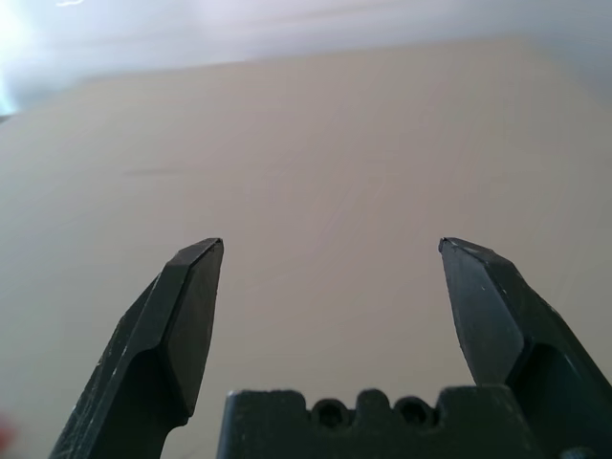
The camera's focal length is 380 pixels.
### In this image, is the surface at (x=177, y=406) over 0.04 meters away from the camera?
yes

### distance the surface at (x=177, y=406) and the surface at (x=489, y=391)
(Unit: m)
0.066 meters

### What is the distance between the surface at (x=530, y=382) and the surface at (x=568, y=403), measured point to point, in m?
0.010 meters

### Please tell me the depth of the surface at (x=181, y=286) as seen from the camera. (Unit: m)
0.089 meters

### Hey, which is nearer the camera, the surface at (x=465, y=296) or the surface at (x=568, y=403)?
the surface at (x=568, y=403)

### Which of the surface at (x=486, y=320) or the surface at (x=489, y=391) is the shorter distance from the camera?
the surface at (x=489, y=391)

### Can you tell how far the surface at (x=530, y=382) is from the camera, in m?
0.080 meters

